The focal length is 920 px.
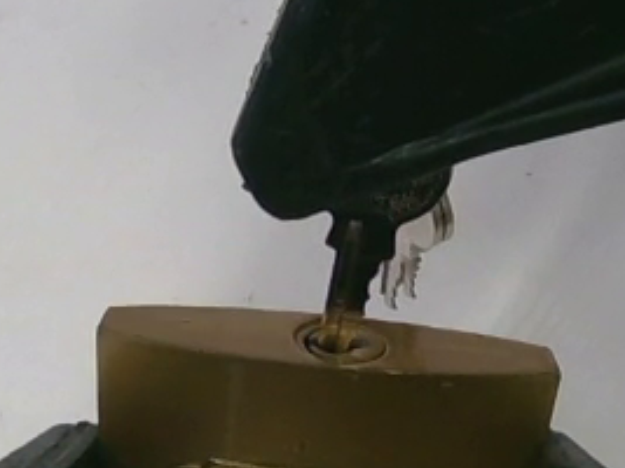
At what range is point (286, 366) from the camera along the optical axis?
129 millimetres

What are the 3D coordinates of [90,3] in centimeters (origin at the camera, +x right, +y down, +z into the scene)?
(-8.3, -8.5, 35.7)

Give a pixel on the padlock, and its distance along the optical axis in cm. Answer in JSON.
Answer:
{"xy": [326, 462], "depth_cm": 13.1}

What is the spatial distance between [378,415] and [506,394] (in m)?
0.02

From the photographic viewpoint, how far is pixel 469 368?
0.13m

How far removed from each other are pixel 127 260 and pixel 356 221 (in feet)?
0.58

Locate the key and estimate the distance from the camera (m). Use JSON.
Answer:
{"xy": [354, 270], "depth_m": 0.134}

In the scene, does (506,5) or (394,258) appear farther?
(394,258)

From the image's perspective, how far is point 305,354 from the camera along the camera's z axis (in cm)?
13.2

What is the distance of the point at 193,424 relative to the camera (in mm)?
133

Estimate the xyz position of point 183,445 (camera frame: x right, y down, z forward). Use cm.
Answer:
(-1.9, 3.2, 13.4)

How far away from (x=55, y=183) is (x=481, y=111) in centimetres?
22.9

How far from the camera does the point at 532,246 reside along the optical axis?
29.0 cm

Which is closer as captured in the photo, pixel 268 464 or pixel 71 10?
pixel 268 464

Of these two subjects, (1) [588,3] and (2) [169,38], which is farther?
(2) [169,38]

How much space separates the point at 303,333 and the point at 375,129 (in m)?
0.04

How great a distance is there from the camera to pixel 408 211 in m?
0.13

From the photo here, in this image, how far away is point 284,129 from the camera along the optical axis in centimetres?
11.1

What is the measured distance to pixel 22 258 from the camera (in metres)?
0.30
